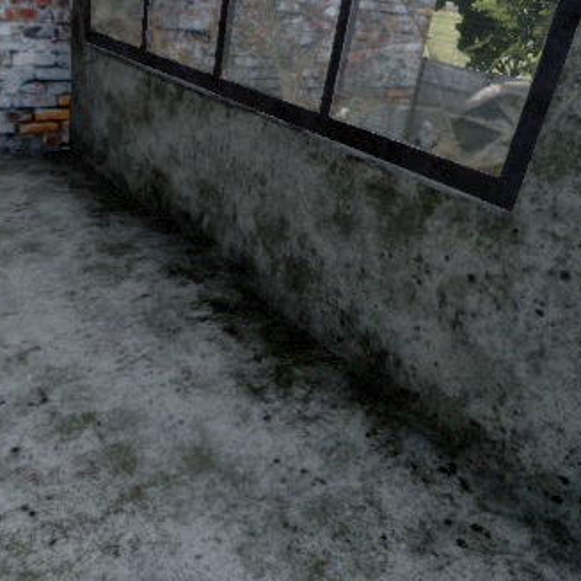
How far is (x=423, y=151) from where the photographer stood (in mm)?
1888

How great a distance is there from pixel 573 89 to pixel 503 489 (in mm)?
1207

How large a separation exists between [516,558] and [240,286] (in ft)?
4.82

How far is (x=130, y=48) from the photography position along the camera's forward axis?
3.06 m

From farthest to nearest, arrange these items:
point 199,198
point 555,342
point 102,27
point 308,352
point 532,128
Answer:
point 102,27 → point 199,198 → point 308,352 → point 555,342 → point 532,128

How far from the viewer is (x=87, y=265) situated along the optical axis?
2.61m

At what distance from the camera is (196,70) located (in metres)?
2.66

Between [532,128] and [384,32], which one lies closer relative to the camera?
[532,128]

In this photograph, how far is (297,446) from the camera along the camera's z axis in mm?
1924

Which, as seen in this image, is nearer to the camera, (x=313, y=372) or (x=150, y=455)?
(x=150, y=455)

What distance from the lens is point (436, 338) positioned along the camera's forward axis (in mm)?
2028

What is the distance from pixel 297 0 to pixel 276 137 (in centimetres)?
305

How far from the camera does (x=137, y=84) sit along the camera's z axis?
307cm

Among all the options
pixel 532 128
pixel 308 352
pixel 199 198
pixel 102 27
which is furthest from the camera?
pixel 102 27

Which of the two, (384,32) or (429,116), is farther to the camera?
(429,116)

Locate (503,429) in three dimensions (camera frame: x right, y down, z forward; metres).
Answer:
(0.63, 0.41, 1.94)

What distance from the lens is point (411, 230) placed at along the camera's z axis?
6.52 feet

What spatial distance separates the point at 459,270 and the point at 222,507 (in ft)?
3.30

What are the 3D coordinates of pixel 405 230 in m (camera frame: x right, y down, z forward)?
(0.38, -0.22, 2.00)

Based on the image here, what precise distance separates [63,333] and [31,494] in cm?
74

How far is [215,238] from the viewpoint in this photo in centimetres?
283

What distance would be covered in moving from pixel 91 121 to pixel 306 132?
2.00m

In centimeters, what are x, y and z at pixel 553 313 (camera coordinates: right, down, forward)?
(71, 5, 172)
